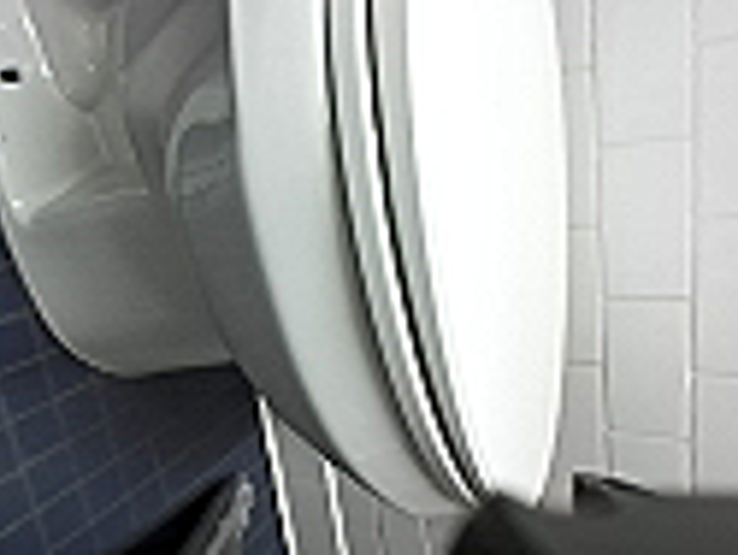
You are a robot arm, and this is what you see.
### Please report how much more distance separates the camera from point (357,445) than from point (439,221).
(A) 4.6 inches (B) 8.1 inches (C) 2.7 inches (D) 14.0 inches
C

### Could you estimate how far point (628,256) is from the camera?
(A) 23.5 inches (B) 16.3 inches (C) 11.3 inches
A

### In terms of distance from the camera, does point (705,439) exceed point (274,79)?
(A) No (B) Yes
B

